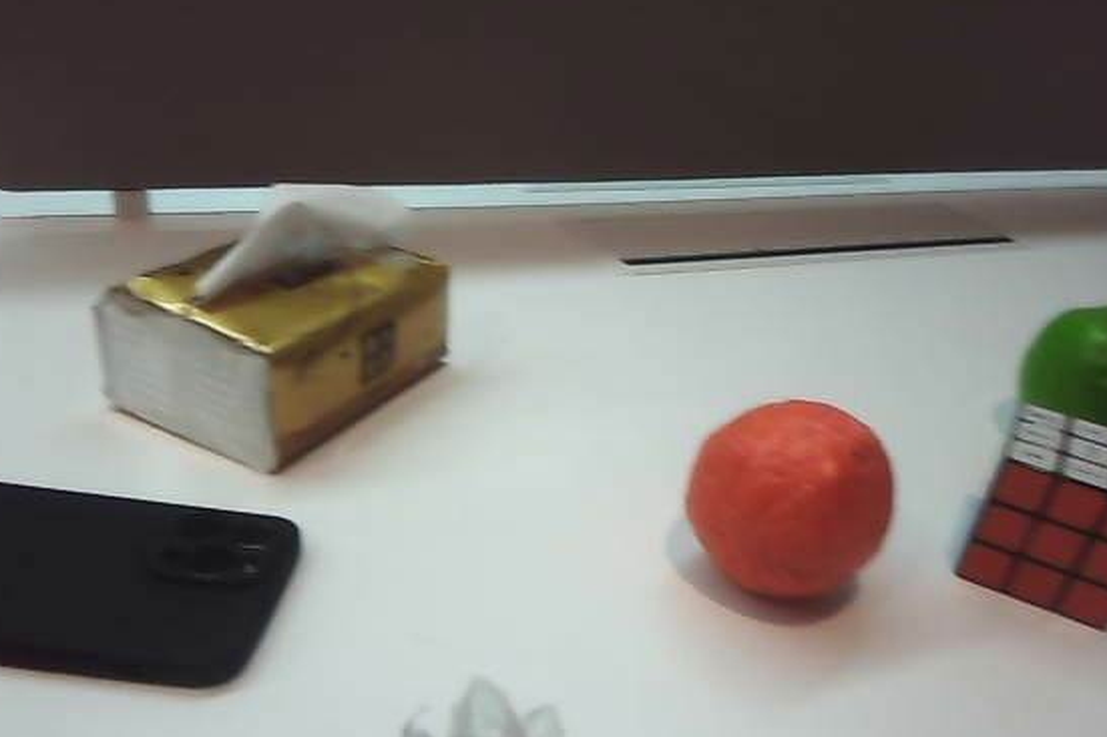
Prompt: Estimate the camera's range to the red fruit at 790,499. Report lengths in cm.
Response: Depth: 30.9 centimeters.

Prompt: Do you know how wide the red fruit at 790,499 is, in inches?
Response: Around 2.8 inches across.

